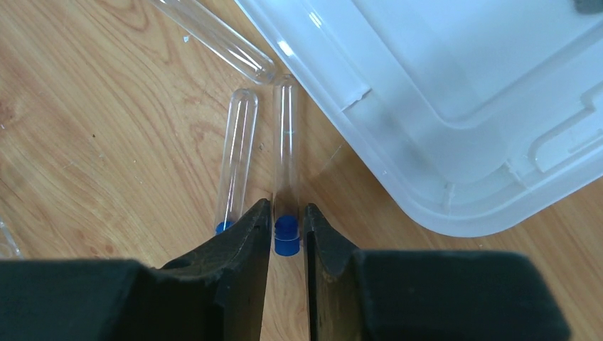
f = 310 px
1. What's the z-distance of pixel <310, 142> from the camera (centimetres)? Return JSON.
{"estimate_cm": 14.3}
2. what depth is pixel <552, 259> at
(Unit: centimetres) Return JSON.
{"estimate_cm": 14.0}
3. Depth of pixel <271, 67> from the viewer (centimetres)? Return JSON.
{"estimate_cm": 13.5}
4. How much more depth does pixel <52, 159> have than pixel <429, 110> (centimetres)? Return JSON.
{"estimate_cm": 4.1}
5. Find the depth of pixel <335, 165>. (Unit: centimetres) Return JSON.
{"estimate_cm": 14.4}
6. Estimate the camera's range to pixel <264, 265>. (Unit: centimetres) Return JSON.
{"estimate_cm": 12.7}
